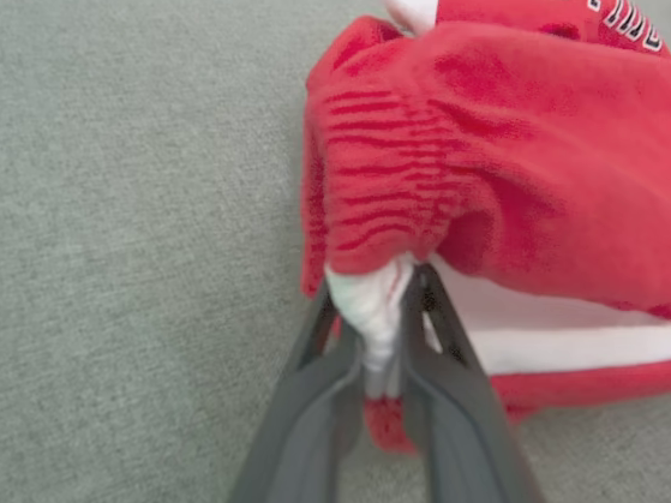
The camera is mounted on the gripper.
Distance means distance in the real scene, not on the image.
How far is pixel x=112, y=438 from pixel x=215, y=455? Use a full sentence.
Going straight from pixel x=112, y=438 to pixel x=215, y=455 covers 2.2 centimetres.
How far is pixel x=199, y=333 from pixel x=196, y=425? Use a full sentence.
Going straight from pixel x=199, y=333 to pixel x=196, y=425 covers 2.3 centimetres.
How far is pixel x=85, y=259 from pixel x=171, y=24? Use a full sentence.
Going straight from pixel x=85, y=259 to pixel x=171, y=24 covers 12.9 centimetres.
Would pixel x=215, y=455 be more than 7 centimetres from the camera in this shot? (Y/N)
Y.
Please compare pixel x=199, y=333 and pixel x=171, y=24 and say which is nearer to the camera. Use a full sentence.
Of pixel x=199, y=333 and pixel x=171, y=24, nearest the camera position is pixel x=199, y=333.
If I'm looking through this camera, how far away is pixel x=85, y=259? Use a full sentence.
The camera depth at pixel x=85, y=259 is 15.5 centimetres.
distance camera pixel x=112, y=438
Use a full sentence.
Looking through the camera, pixel x=112, y=438 is about 12.9 centimetres away.
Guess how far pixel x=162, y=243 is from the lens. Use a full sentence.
Pixel x=162, y=243 is at a depth of 16.2 centimetres.
